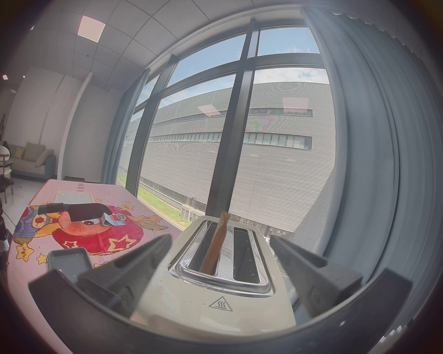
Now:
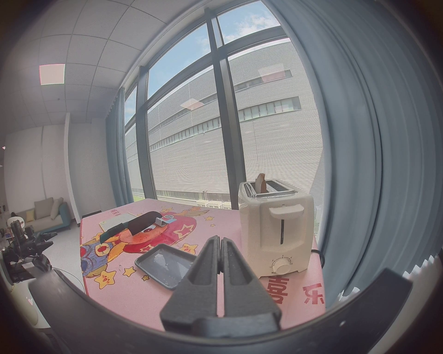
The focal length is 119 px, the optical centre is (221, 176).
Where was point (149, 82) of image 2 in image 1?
[174, 73]
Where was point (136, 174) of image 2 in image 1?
[127, 157]
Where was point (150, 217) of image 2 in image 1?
[97, 209]
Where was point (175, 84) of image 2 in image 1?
[195, 83]
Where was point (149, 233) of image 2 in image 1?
[86, 228]
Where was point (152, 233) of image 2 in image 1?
[89, 228]
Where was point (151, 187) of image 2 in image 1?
[134, 176]
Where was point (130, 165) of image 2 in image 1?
[126, 146]
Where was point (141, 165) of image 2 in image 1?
[134, 150]
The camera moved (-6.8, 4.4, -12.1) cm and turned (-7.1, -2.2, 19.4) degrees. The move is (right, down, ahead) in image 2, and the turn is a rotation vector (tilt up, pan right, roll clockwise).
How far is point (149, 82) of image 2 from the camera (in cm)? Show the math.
Match in image 1: (174, 73)
Lens distortion: too large to triangulate
Depth ≈ 145.5 cm
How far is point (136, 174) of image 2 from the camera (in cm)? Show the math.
Match in image 1: (127, 157)
Lens distortion: too large to triangulate
Depth ≈ 194.1 cm
